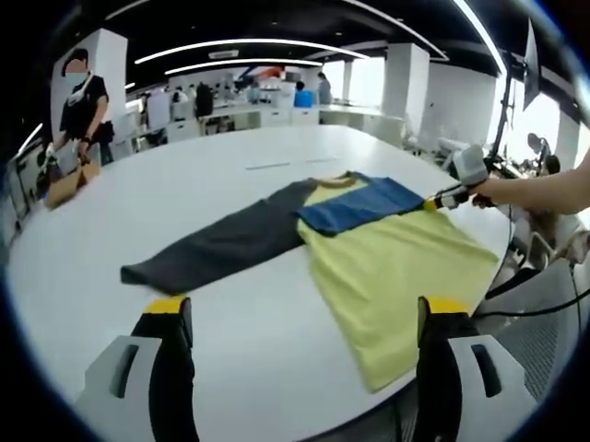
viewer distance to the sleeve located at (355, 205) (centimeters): 36.6
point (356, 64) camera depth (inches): 175.2
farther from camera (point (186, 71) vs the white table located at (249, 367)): point (186, 71)
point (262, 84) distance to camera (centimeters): 503.5
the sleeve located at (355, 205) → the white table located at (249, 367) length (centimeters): 31.8
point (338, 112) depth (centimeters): 250.9
